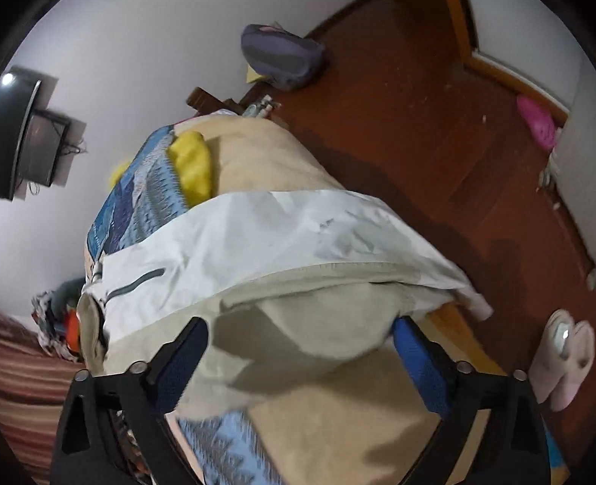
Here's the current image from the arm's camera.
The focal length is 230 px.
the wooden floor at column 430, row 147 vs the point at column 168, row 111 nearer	The wooden floor at column 430, row 147.
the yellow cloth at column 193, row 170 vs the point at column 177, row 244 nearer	The point at column 177, row 244.
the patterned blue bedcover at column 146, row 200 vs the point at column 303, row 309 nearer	The point at column 303, row 309.
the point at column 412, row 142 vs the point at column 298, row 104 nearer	The point at column 412, row 142.
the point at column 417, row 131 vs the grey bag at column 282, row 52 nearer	The point at column 417, row 131.
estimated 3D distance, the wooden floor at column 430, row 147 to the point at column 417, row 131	81 mm.
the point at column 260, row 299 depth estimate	123 mm.
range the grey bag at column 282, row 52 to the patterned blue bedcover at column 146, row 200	1088 mm.
